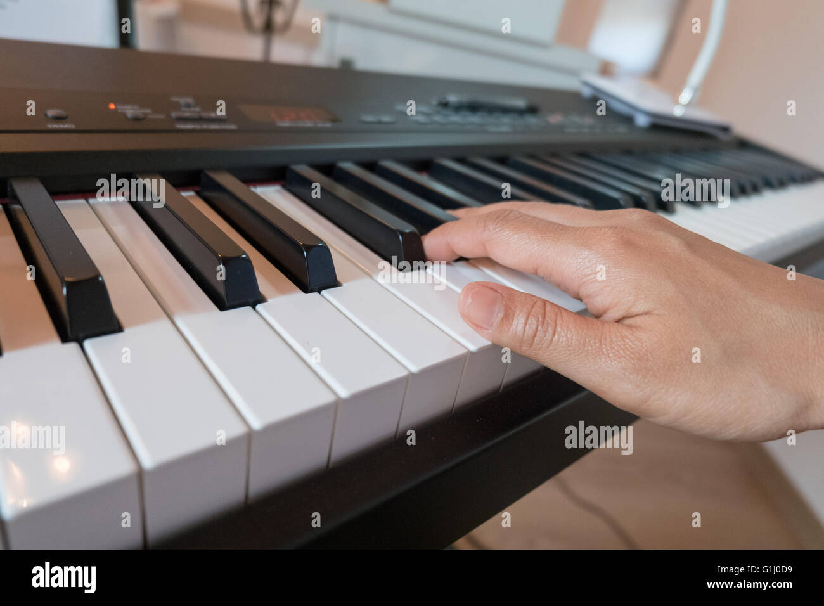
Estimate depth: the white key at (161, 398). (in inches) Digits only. 8
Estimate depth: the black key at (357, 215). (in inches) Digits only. 13
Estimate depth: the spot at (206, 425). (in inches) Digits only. 8
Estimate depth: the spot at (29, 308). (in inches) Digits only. 9
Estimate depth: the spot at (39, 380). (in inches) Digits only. 8
